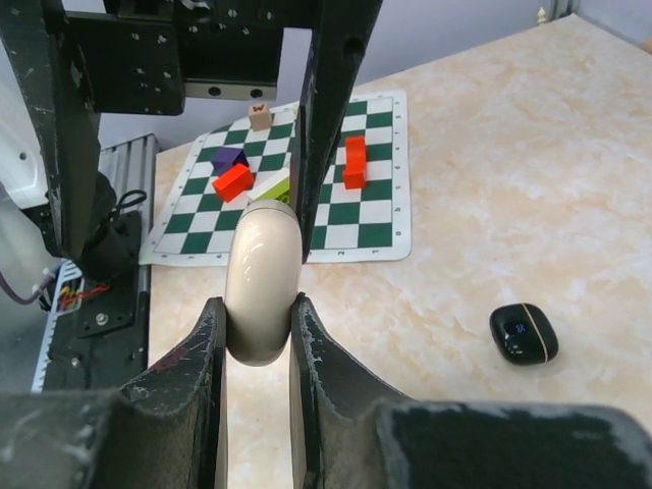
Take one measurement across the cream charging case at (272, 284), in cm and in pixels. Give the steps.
Physical span ≈ 2.2 cm
Opposite edges: (226, 277), (298, 288)
Span in pixels = √((298 − 226)² + (288 − 277)²) = 73 px
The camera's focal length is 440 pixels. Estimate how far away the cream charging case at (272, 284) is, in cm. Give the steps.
Depth = focal length × physical span / span in pixels = 440 × 2.2 / 73 = 13.3 cm
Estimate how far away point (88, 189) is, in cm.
18.0
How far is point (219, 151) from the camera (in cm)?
64.6
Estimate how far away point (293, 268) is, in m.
0.133
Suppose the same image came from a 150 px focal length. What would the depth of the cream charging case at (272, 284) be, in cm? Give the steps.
Depth = focal length × physical span / span in pixels = 150 × 2.2 / 73 = 4.5 cm
